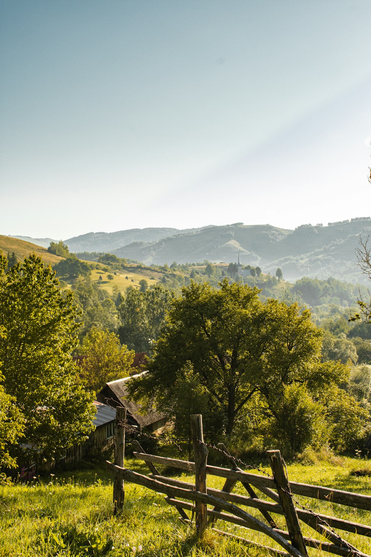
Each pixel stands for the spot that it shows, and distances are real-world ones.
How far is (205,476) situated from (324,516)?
223cm

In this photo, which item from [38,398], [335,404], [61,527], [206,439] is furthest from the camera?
[335,404]

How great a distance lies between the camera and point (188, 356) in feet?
81.6

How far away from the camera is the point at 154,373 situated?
25.6m

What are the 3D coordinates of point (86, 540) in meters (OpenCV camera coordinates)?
(-1.76, 4.68, 6.03)

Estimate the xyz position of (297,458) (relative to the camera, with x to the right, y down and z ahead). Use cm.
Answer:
(722, 1160, 2173)

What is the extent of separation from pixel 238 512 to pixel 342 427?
24.6 metres

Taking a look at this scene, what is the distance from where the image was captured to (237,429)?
2461 cm

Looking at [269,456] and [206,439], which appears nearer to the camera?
[269,456]

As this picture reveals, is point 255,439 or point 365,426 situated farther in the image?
point 365,426

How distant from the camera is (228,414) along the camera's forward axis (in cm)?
2600

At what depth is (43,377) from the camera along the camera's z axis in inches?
629

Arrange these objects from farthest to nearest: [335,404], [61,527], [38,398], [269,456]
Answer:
[335,404] > [38,398] > [61,527] > [269,456]

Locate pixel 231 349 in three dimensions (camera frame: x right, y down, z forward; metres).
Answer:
(3.44, 5.30, 25.31)

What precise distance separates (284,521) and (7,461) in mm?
10359

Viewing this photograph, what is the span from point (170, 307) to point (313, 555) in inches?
2930

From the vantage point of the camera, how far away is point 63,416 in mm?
16203

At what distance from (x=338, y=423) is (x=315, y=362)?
505 cm

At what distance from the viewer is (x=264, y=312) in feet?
84.9

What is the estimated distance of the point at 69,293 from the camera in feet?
63.5

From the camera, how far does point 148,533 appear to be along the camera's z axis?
20.8 ft

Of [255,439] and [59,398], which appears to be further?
[255,439]

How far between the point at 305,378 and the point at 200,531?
22052mm
